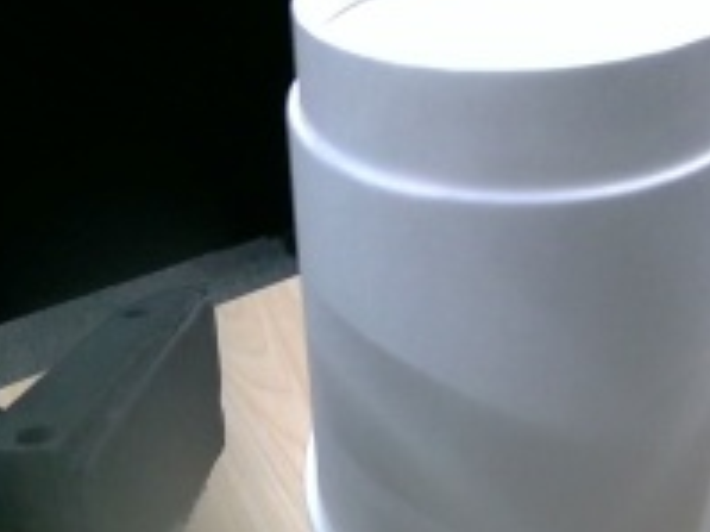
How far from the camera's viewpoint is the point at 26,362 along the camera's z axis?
1.520 meters

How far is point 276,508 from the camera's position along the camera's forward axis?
0.434 meters

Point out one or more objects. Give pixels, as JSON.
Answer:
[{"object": "top cup", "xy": [529, 262]}]

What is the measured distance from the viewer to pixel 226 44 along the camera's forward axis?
1.040m

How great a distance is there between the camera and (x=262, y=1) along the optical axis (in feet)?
3.344

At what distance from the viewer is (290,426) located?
1.582 ft

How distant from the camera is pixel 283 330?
1.829ft
